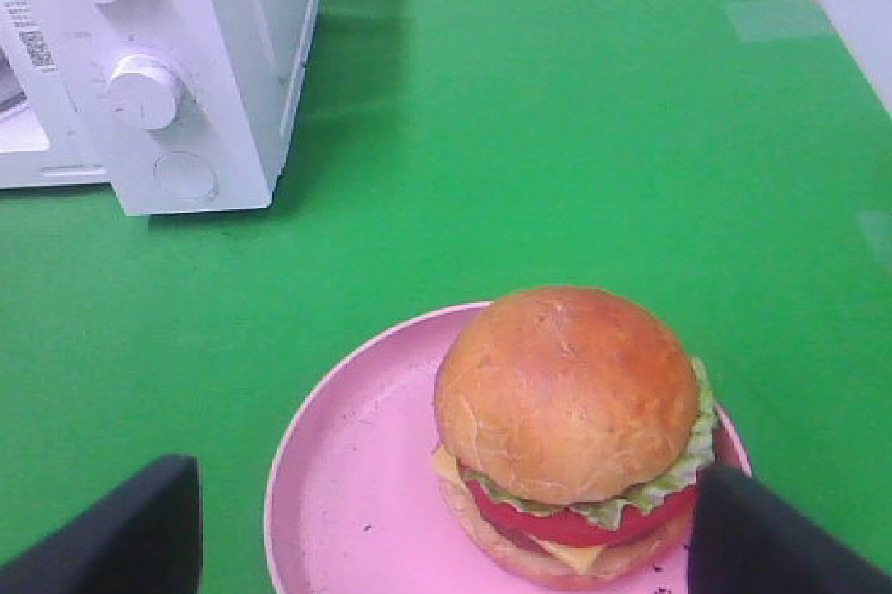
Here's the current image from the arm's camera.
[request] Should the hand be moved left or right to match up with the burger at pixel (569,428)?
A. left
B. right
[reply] B. right
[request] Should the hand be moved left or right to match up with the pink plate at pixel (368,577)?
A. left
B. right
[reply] A. left
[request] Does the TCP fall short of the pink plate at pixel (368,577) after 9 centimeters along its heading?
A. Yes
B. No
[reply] A. Yes
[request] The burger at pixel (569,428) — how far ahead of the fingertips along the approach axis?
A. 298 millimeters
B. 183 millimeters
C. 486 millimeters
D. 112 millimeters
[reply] B. 183 millimeters
